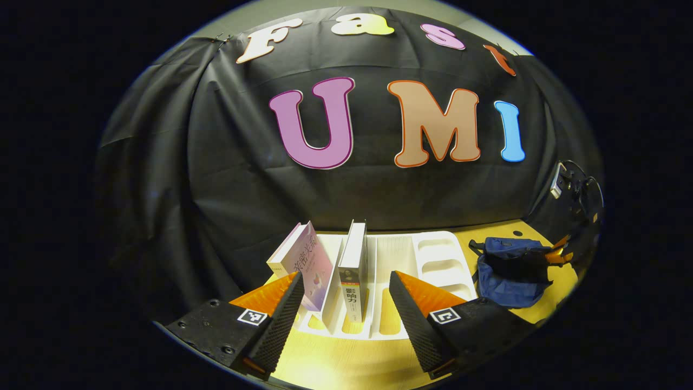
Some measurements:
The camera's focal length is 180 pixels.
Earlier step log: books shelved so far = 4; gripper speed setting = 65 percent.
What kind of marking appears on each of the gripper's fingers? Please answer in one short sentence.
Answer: Each finger bears a square black-and-white marker resembling a coded tag.
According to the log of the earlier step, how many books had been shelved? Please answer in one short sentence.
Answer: The log recorded that 4 books had been shelved.
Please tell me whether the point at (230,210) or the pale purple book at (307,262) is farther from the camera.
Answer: The point at (230,210)
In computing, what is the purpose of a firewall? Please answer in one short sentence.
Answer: A firewall monitors network traffic and blocks connections that its rules do not permit.
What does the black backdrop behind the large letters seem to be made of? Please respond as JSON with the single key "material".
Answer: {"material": "fabric"}
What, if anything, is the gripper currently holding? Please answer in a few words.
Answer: Nothing; its fingers are open.
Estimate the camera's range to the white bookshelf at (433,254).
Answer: 29.1 cm
